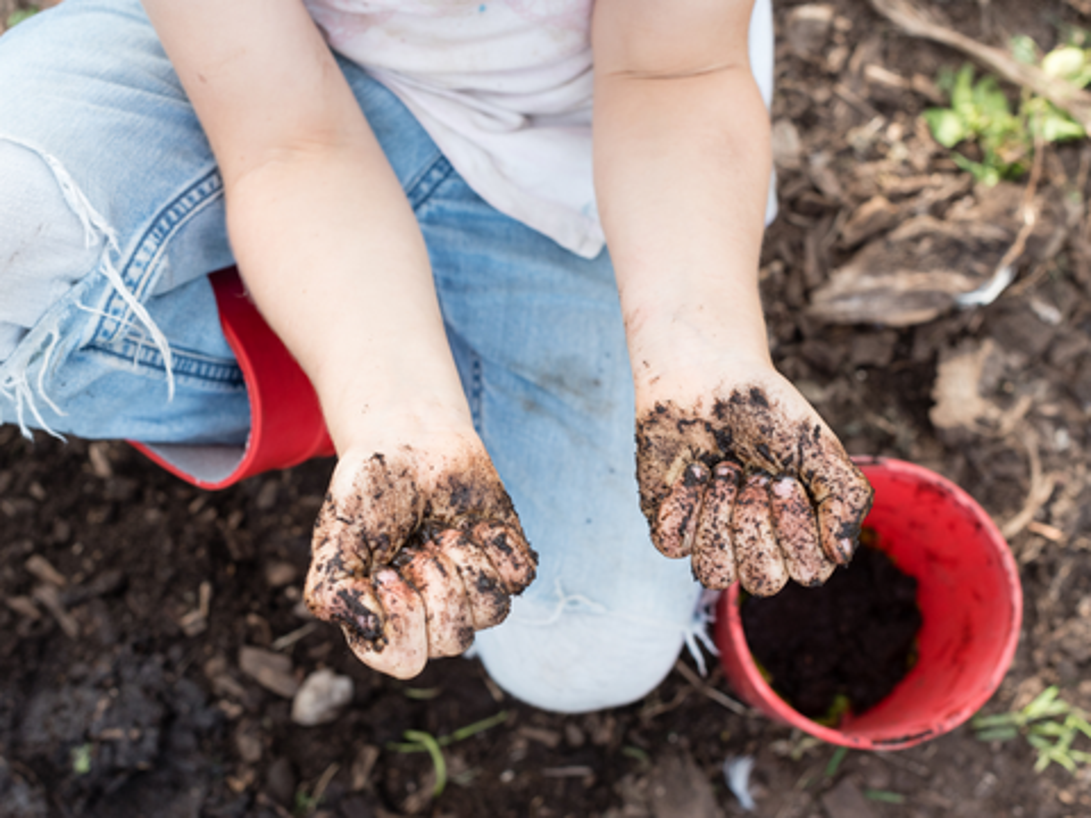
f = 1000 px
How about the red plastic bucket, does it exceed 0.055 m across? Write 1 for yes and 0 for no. 1
